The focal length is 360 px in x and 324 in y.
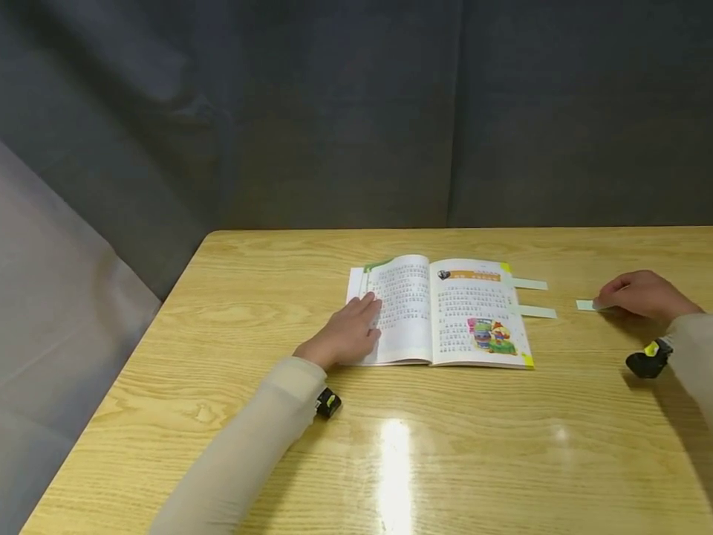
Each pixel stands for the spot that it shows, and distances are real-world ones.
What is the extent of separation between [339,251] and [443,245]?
19.7 cm

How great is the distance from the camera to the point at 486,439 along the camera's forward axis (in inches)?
16.91

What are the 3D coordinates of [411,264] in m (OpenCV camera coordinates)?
(0.094, -0.005, 0.605)

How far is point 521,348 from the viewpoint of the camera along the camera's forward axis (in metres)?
0.486

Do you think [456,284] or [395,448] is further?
[456,284]

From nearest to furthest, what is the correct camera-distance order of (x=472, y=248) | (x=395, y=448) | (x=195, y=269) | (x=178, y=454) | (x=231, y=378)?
(x=395, y=448)
(x=178, y=454)
(x=231, y=378)
(x=472, y=248)
(x=195, y=269)

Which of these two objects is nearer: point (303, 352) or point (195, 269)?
point (303, 352)

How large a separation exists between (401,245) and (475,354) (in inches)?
10.92

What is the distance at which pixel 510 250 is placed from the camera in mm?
632

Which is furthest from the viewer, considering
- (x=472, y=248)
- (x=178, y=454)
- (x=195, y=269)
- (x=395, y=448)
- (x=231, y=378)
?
(x=195, y=269)

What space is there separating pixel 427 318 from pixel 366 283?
0.141 m

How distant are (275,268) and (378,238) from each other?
0.208 metres

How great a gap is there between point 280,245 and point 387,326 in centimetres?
31.9

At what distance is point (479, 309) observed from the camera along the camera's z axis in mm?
535

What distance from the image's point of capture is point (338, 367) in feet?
1.756

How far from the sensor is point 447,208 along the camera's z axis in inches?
25.86

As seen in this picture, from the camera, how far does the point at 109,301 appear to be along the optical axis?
22.49 inches

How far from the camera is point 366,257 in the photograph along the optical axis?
677 mm

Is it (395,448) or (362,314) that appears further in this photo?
(362,314)

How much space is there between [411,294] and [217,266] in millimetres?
402

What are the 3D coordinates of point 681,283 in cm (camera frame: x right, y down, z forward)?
(49.7, 2.7, 53.4)

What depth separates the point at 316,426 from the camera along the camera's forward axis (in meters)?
0.480

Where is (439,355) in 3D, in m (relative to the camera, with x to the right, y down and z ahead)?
(0.116, 0.136, 0.499)
